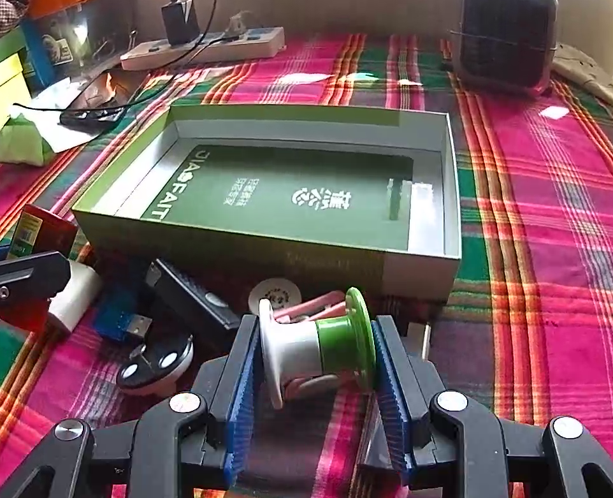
Operator: Tell me how far into the scene point 87,269 sits, measured from the camera. I need it in millimeters.
Robot: 215
Operator: Between point 568,95 and point 274,277, which is at greater depth?
Robot: point 568,95
Operator: What's the length of the vector from point 562,25 to point 87,269? I need it in millimeters.
Robot: 680
